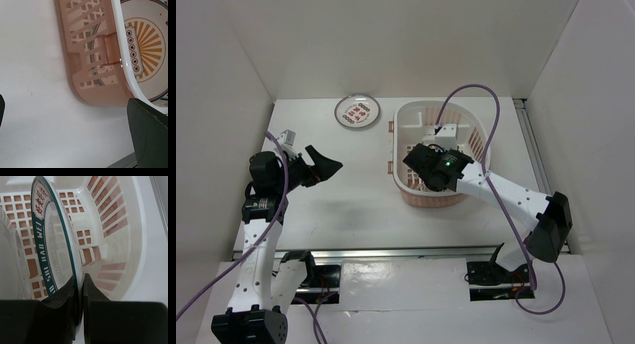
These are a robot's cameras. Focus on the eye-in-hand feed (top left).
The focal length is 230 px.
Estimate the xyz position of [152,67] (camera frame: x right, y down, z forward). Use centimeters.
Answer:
(12.3, -2.9, 41.7)

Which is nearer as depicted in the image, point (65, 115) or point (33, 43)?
point (33, 43)

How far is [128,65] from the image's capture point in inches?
12.75

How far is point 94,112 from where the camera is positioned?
19.68 inches

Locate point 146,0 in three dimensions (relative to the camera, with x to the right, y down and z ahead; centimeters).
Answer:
(10.8, -14.6, 39.9)

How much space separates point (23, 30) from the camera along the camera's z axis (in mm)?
402

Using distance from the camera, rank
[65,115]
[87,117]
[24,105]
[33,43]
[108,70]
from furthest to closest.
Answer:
[87,117], [65,115], [33,43], [24,105], [108,70]

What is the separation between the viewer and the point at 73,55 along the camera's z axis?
1.423ft

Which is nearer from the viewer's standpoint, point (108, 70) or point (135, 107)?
point (135, 107)

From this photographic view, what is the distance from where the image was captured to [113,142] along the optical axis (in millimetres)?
530

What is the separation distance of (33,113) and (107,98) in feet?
0.426

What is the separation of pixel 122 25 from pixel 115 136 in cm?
29.5

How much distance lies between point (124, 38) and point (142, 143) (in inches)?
8.88

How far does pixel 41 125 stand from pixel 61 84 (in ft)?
0.294

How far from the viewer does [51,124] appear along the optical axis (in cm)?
41.8

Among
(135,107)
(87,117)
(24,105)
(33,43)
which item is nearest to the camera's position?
(135,107)

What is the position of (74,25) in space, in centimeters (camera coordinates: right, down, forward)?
(-1.8, -10.7, 41.9)

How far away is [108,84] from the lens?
1.206ft

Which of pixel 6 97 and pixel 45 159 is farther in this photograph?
pixel 45 159

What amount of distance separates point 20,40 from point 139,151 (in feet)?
1.063

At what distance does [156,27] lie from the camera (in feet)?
1.325

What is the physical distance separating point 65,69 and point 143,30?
166 millimetres

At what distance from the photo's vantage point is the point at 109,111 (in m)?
0.534
